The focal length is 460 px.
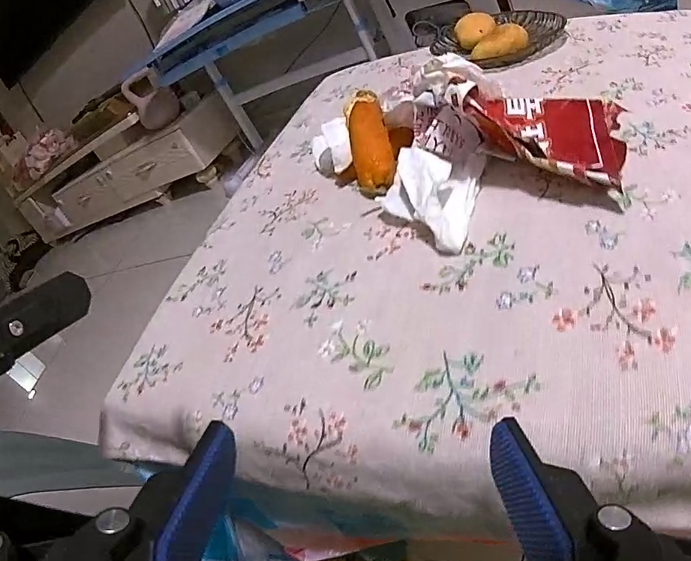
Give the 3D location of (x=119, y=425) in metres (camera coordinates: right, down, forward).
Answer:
(-0.151, 0.093, 0.268)

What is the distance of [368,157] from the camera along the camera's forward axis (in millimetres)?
304

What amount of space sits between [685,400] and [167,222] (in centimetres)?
181.7

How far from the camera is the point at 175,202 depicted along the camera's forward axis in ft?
6.017

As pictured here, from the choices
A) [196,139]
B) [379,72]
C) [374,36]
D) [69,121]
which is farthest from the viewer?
[69,121]

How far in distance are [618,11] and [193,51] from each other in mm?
1202

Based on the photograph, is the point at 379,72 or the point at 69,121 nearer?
the point at 379,72

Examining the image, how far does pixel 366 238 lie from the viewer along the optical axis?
0.911 feet

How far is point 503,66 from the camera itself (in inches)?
15.49

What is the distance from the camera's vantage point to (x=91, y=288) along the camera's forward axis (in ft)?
5.587

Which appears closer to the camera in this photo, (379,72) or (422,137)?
(422,137)

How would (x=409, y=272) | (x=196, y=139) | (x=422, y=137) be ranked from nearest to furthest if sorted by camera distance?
(x=409, y=272) → (x=422, y=137) → (x=196, y=139)

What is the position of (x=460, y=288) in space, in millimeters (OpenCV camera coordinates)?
(55, 3, 216)

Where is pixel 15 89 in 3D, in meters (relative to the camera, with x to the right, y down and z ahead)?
(-1.992, -1.190, 2.080)

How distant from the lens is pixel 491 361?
176 mm

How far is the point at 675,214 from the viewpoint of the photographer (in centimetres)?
18.5

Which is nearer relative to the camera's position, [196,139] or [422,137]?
[422,137]

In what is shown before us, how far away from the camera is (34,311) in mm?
130

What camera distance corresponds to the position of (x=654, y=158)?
8.65 inches

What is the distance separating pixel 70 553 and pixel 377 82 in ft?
1.667

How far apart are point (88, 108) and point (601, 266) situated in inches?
87.61

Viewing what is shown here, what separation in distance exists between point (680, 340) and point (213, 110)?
176.4 centimetres

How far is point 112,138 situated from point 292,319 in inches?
74.46
